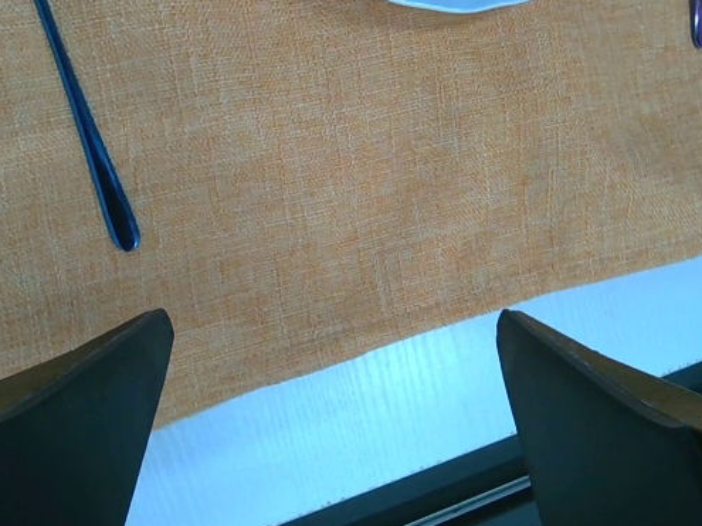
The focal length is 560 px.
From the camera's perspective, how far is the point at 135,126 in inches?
8.92

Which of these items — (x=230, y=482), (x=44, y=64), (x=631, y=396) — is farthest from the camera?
(x=230, y=482)

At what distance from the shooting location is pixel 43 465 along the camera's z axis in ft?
0.283

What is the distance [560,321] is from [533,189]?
74 millimetres

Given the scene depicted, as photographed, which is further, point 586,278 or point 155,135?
point 586,278

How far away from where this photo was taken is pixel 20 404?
8.4 centimetres

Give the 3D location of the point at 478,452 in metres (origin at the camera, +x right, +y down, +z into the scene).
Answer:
(0.067, 0.099, 0.292)

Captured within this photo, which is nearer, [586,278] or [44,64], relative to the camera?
[44,64]

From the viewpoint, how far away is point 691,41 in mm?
294

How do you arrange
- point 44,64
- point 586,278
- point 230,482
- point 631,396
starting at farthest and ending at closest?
point 586,278
point 230,482
point 44,64
point 631,396

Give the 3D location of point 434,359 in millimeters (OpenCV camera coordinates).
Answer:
(41, 48, 277)

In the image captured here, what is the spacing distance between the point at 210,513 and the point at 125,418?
0.522 ft

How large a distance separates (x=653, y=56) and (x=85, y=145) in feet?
0.912

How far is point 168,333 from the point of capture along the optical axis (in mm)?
150

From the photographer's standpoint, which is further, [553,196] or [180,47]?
[553,196]

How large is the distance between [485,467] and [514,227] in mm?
128

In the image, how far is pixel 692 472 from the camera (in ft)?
0.226

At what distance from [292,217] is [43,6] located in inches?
5.07

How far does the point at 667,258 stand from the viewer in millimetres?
284

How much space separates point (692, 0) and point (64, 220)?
0.327 meters

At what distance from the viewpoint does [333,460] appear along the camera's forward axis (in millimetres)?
268

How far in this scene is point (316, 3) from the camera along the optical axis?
9.48 inches

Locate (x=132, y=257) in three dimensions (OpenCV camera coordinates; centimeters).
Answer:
(-9.2, -0.2, 23.1)
